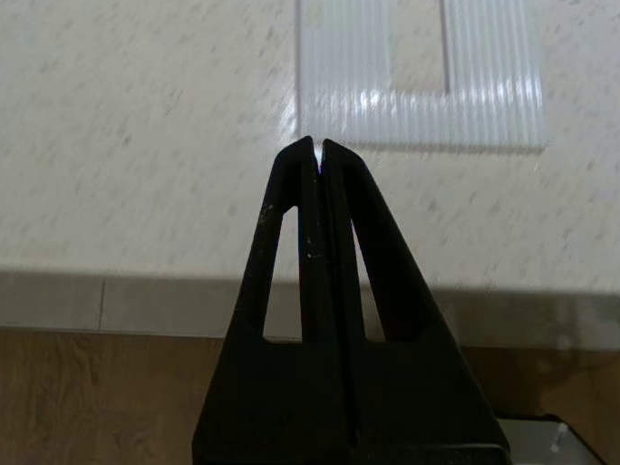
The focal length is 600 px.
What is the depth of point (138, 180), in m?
0.28
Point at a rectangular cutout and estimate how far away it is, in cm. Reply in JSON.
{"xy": [420, 38], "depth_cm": 31.1}
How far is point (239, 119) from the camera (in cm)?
29.5
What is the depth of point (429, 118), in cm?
29.7
